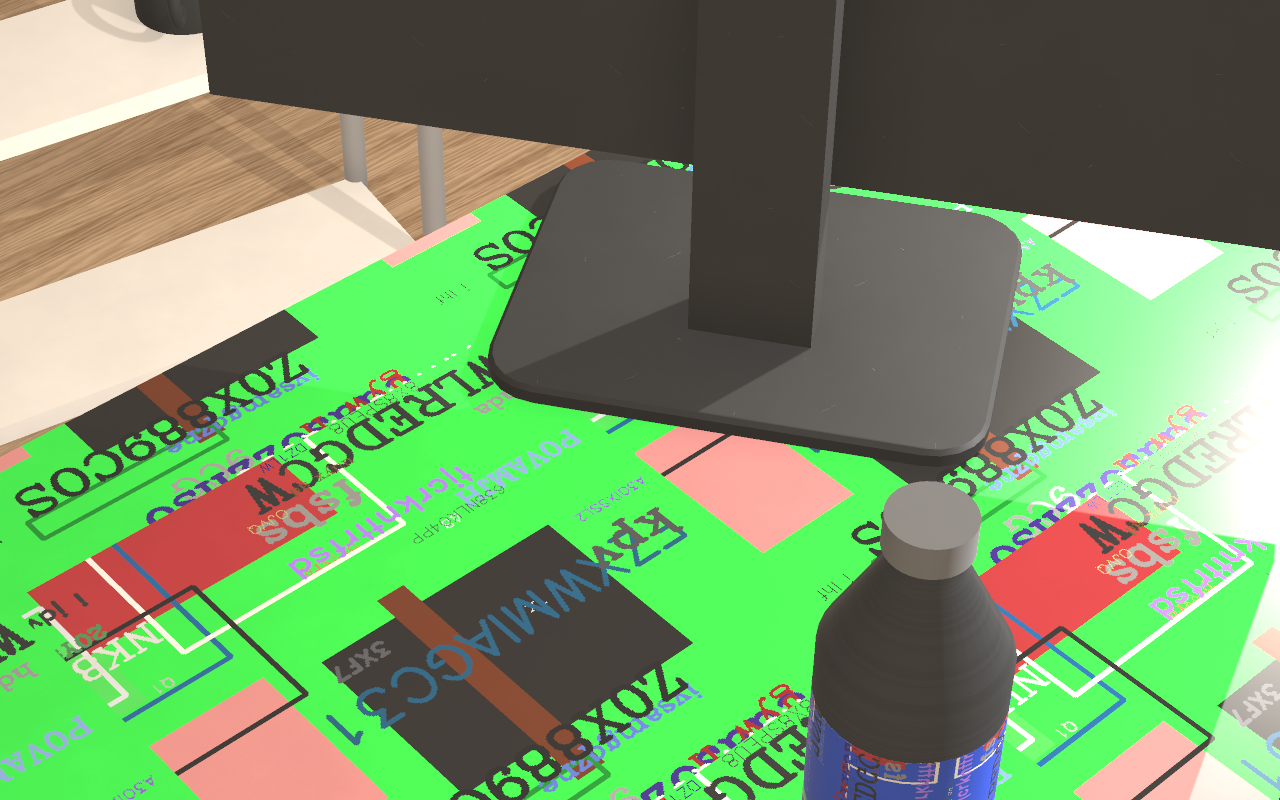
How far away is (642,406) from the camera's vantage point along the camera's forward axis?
43.48 inches

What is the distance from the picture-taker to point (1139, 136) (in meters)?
1.054

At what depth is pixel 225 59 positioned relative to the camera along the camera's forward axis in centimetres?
113.4

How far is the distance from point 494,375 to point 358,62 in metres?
0.147

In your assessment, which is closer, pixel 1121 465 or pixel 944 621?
pixel 944 621

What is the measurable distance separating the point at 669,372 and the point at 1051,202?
0.584ft

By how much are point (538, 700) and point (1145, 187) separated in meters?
0.330

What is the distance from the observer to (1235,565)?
1.051 meters

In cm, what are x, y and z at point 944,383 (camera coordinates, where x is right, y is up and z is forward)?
(13.1, 0.7, 111.6)

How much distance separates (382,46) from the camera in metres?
1.110

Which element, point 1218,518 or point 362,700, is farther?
point 1218,518

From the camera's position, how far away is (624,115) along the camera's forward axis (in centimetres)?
110.6

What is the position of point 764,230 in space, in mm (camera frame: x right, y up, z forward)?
(53, 72, 1096)

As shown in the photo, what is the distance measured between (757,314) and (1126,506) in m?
0.179

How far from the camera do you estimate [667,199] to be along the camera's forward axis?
1.211 m

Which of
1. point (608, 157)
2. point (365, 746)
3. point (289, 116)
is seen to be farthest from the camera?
point (289, 116)

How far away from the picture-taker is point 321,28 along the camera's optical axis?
111.2 centimetres
